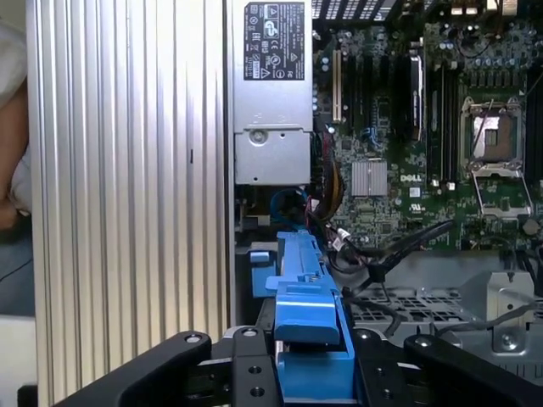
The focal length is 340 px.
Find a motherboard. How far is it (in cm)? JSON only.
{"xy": [419, 80], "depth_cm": 34.2}
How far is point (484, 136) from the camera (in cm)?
41.2
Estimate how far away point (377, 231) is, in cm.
42.4
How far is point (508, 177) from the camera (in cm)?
41.6
